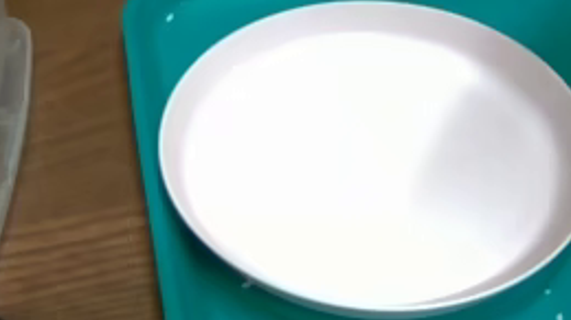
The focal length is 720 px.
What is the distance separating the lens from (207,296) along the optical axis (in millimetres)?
275

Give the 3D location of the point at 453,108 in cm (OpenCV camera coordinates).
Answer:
(8.1, -2.5, 33.6)

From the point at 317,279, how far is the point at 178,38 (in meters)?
0.172

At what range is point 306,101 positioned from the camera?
342mm

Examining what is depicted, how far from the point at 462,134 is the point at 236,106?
4.16 inches

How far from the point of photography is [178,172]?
0.980 feet

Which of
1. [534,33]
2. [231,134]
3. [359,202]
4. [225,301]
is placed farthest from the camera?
[534,33]

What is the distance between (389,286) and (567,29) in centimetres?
20.6

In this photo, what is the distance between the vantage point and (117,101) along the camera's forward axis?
1.168 ft

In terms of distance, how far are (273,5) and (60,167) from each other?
0.152 m

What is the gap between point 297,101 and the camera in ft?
1.122

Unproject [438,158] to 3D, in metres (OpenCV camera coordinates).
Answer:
(0.068, -0.001, 0.315)

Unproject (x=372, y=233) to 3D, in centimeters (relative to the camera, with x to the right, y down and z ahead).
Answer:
(3.5, 2.9, 28.9)

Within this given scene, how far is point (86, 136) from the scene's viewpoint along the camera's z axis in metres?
0.339

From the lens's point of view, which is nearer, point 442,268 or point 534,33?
point 442,268

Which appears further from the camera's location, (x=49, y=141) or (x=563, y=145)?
(x=49, y=141)

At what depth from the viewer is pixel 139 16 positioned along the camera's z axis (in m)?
0.383

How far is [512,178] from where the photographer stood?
30.5 cm

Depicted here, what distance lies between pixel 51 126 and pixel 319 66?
0.131 meters

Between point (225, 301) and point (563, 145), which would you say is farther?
point (563, 145)

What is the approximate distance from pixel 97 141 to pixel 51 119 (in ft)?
0.096

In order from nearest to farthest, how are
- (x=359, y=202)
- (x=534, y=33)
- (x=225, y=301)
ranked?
1. (x=225, y=301)
2. (x=359, y=202)
3. (x=534, y=33)

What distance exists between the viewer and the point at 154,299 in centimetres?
27.8
